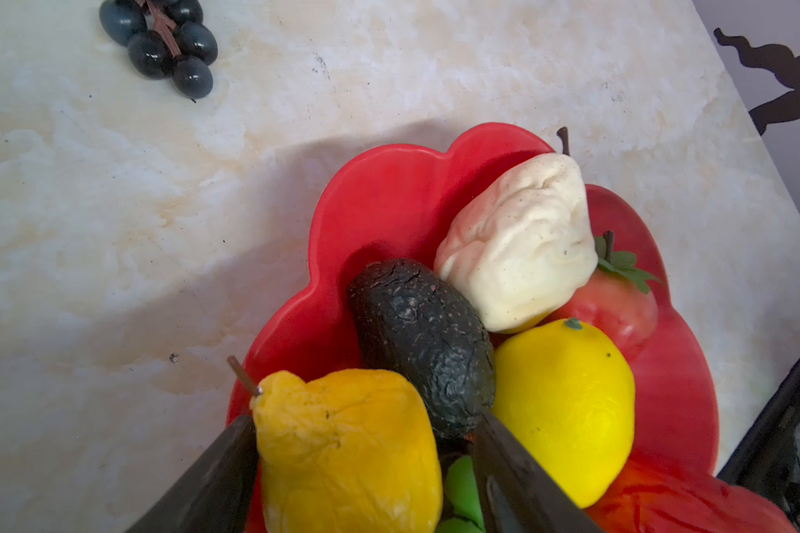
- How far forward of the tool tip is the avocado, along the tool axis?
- 36 millimeters.
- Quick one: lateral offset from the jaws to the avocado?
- Right: 24 millimeters.
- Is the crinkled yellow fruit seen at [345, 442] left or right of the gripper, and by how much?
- Left: 4 millimeters.
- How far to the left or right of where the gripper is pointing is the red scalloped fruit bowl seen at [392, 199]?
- Right: 15 millimeters.
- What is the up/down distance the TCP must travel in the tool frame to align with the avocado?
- Up: 7 millimeters.
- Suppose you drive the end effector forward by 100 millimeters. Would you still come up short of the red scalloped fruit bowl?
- No.
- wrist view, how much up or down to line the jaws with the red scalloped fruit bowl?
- Up: 42 millimeters.
